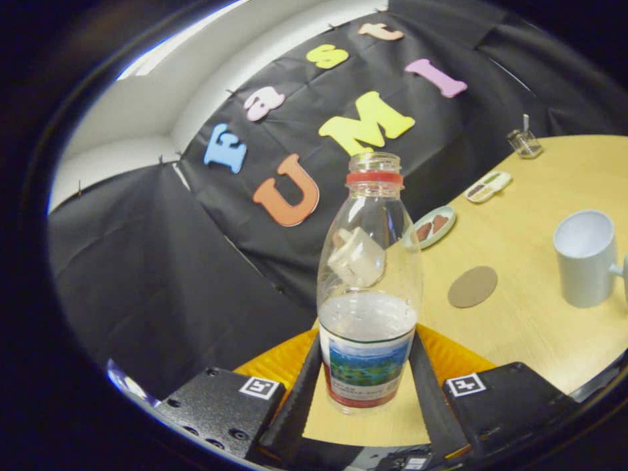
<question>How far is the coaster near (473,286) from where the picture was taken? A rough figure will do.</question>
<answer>29 cm</answer>
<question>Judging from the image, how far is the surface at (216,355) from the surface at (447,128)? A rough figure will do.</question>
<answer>144 cm</answer>
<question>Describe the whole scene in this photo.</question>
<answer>A gripper with black and orange fingers holds a clear plastic bottle, partly filled with clear liquid, in front of a light wooden table. A pale blue mug, a brown disc and a few small dishes and other items sit on the table. Behind it hangs a black cloth decorated with colourful letters.</answer>
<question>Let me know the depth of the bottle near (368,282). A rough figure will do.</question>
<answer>9 cm</answer>
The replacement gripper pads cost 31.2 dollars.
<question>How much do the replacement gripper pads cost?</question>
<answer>31.2 dollars</answer>
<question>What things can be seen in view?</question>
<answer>In view are a clear bottle, a pale blue mug, a brown disc, a plate with brown items on it, a white cup-like object, a small glass container, a wooden table, colourful letters, a black cloth and the gripper.</answer>
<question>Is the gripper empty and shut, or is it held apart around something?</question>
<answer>The gripper is partly open, with its fingers held apart around an object.</answer>
